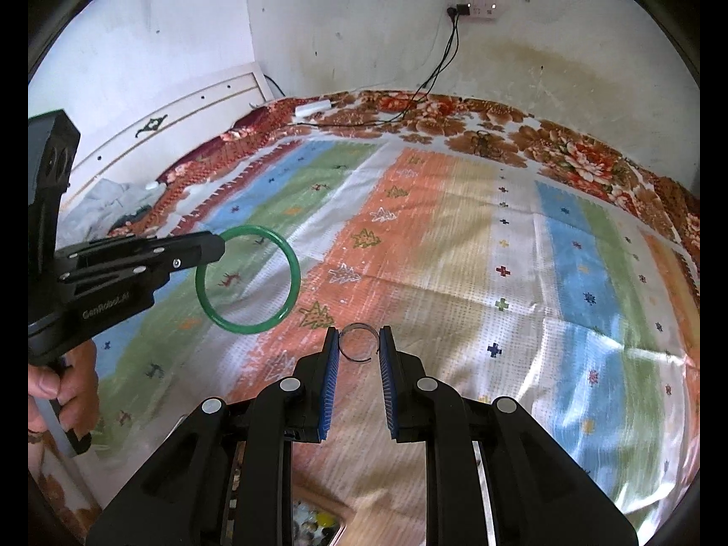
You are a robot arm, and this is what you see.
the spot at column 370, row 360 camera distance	24.1cm
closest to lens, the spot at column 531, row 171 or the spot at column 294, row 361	the spot at column 294, row 361
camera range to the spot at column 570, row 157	52.3cm
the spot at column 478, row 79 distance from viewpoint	63.4cm
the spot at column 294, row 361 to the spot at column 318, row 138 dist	64.3cm
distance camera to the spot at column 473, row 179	45.9cm
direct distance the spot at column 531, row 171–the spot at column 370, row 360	59.1cm
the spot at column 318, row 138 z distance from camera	66.5cm
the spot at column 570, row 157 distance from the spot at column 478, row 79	41.0cm
